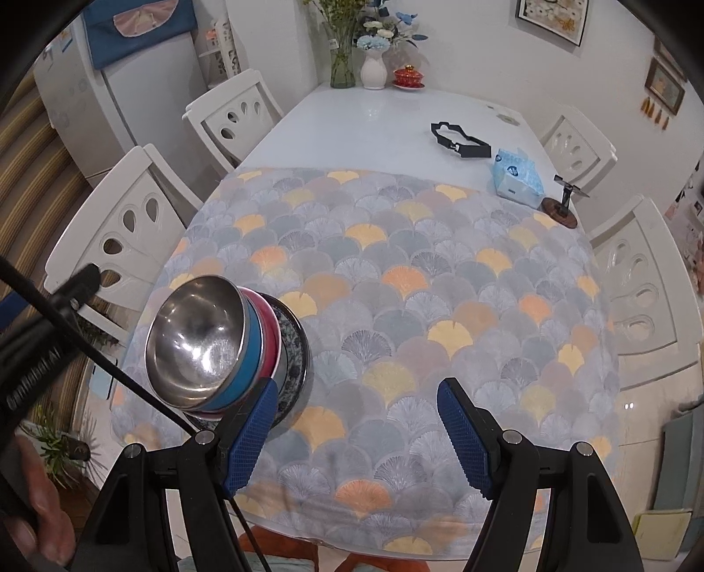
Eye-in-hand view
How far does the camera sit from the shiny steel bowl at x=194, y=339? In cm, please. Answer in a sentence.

I'd estimate 22.8 cm.

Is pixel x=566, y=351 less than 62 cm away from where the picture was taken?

yep

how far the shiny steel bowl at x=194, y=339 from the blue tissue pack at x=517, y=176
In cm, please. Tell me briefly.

Estimated: 56.5 cm.

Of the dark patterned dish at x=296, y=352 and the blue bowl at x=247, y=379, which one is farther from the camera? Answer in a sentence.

It's the dark patterned dish.

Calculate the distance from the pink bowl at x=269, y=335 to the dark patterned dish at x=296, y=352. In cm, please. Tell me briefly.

About 7.2 cm, straight-line.

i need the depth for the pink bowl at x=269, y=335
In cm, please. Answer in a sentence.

The depth is 21.4 cm.

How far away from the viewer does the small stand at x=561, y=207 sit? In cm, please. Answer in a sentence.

The depth is 39.5 cm.

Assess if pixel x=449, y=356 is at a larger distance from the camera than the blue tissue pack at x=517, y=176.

nope

